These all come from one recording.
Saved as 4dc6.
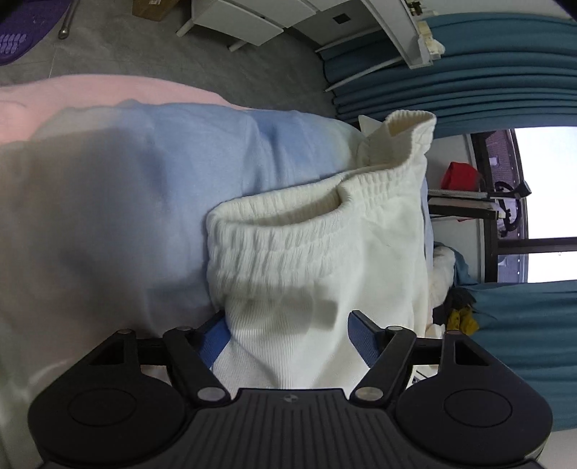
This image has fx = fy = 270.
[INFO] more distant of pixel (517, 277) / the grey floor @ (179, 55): pixel (517, 277)
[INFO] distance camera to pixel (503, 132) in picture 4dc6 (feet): 4.2
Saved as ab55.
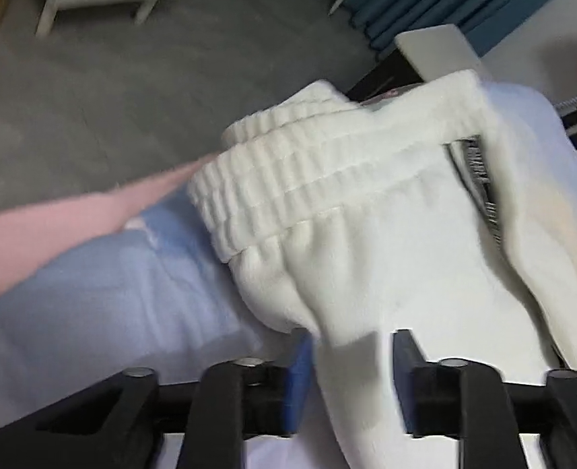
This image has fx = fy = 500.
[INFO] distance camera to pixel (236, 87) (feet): 4.5
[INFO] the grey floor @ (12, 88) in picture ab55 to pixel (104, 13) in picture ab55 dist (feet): 1.3
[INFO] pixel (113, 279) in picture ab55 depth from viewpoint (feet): 0.7
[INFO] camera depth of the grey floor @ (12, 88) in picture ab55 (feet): 3.2
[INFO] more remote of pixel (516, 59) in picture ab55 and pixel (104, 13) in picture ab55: pixel (516, 59) in picture ab55
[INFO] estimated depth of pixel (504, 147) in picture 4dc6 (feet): 4.3
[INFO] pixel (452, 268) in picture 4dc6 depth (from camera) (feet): 4.5
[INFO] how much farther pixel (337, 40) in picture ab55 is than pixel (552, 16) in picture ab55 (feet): 1.0
